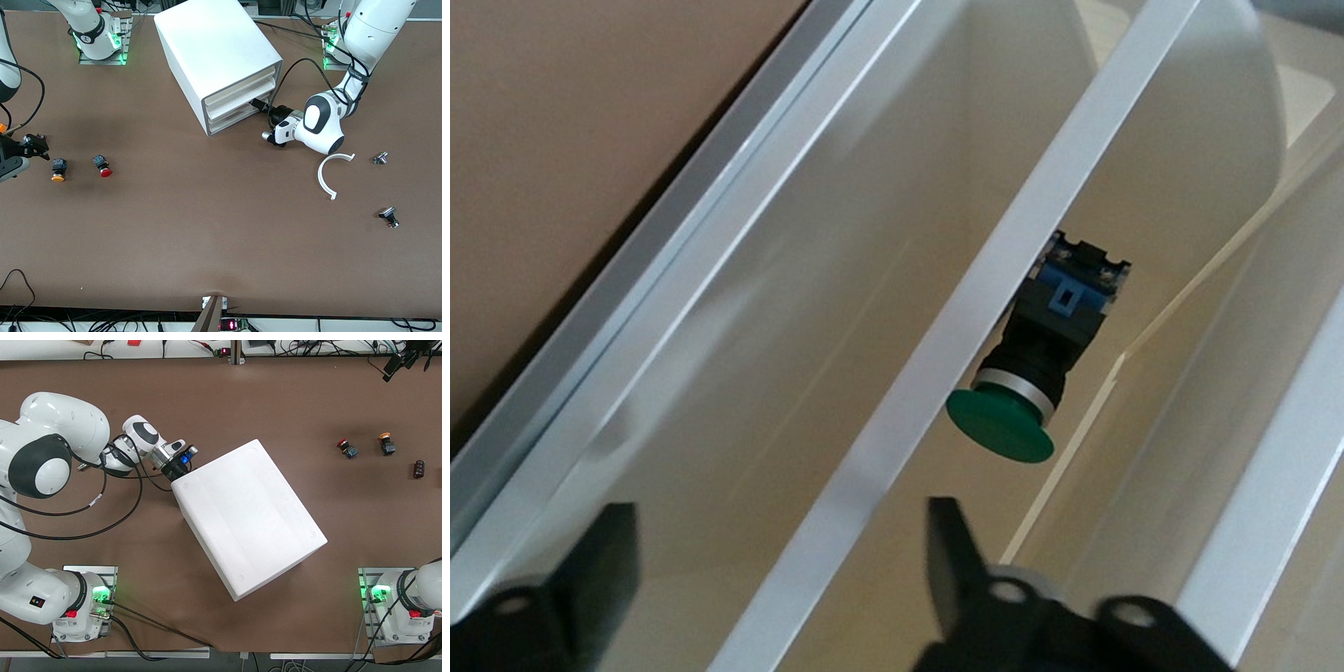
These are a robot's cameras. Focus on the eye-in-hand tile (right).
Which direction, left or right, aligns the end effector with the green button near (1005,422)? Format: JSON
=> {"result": "right"}
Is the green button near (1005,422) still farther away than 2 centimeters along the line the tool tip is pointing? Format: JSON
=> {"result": true}
